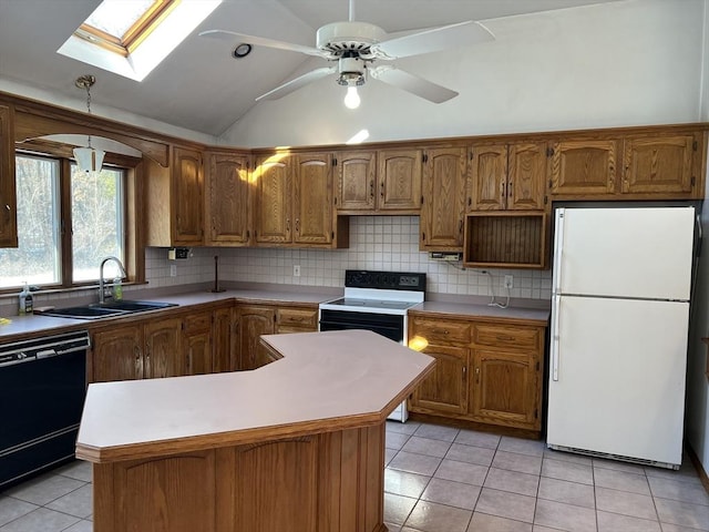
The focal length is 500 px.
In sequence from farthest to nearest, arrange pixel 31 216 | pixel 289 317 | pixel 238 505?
pixel 289 317 → pixel 31 216 → pixel 238 505

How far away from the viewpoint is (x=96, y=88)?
146 inches

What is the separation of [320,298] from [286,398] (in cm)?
283

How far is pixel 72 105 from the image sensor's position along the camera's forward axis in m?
3.68

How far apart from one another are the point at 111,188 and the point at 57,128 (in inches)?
41.8

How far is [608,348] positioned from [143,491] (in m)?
2.89

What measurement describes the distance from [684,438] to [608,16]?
3157 millimetres

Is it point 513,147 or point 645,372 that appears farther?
point 513,147

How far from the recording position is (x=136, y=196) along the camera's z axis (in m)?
4.37

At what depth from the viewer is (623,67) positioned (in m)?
3.78

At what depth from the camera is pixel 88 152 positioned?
3.19 meters

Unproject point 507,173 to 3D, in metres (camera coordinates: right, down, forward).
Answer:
(1.17, -0.71, 3.82)

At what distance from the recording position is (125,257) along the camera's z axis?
442 cm

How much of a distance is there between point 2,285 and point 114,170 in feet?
4.39

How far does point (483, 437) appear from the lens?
12.3 ft

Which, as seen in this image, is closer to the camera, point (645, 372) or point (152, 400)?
point (152, 400)

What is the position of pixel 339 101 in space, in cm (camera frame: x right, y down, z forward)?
(-14, -154, 470)

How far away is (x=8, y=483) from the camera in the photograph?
9.23 ft

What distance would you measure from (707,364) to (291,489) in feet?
8.66

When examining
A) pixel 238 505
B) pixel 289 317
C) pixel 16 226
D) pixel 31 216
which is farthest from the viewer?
pixel 289 317

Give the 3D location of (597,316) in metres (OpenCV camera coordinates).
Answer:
(1.60, 0.33, 3.30)

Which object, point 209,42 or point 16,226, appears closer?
point 16,226

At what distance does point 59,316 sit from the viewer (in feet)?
11.1
